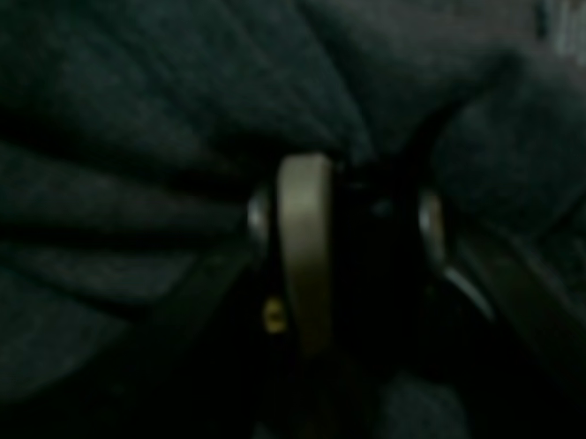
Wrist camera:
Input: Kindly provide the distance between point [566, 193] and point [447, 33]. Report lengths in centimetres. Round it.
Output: 4 cm.
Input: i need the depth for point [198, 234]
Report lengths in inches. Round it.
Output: 5 in.
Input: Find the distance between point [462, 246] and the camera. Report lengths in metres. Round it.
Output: 0.08 m.
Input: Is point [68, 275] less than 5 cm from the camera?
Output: No.
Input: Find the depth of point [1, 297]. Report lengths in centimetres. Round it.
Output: 12 cm.
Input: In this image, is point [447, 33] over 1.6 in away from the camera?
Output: Yes.
